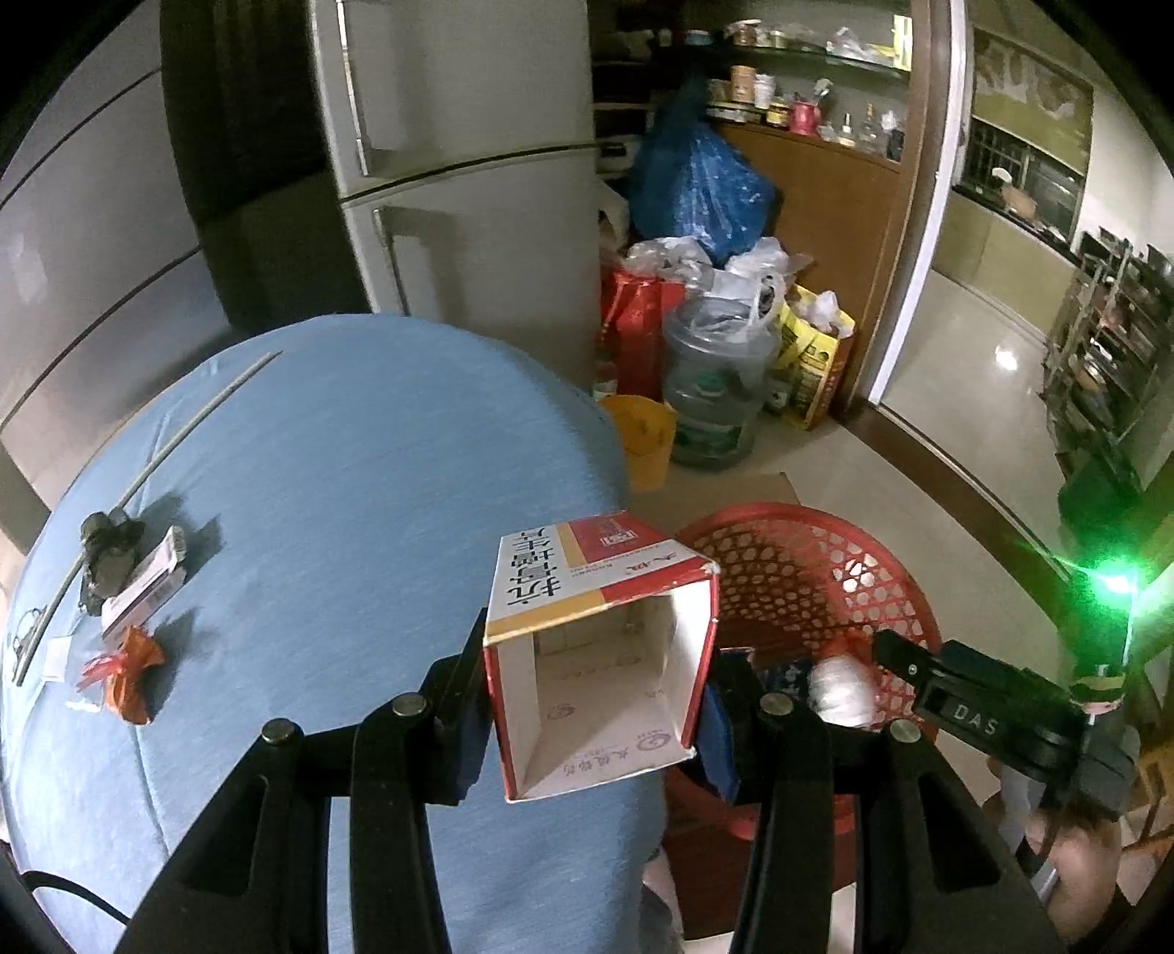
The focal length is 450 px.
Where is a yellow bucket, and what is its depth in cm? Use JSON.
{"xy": [646, 425], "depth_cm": 94.2}
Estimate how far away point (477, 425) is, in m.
0.320
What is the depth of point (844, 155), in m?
0.715
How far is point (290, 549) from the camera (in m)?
0.256
